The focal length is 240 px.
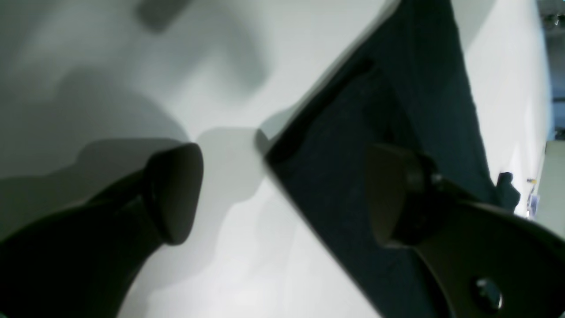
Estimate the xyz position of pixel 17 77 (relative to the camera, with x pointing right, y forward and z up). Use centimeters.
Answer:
(-9.7, 8.4, 3.0)

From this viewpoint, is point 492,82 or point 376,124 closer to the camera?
point 376,124

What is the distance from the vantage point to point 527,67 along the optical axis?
0.611 m

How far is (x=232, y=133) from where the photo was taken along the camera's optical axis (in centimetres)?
13.2

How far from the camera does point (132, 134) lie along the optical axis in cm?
10.5

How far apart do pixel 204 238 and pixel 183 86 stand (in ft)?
0.251

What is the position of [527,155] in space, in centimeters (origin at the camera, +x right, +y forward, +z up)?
(61.4, 60.2, 1.5)

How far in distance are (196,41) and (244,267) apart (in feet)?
0.405

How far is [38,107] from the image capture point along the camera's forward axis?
8.7cm

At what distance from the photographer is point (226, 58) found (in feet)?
0.430

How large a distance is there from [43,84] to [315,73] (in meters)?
0.142

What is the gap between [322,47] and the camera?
0.570ft

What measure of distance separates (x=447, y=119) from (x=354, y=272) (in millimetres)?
229

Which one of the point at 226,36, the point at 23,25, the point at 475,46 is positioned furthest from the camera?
the point at 475,46

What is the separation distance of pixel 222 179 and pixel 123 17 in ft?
0.280

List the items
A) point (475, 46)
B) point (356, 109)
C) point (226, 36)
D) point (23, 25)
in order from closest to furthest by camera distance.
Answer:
point (23, 25) → point (226, 36) → point (356, 109) → point (475, 46)

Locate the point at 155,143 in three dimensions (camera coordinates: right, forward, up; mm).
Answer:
(-61, 110, 8)

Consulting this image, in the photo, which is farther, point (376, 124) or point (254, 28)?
point (376, 124)

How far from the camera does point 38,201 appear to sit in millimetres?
87

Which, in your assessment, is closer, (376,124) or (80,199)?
(80,199)

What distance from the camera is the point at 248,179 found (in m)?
0.138

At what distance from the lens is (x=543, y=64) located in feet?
2.620
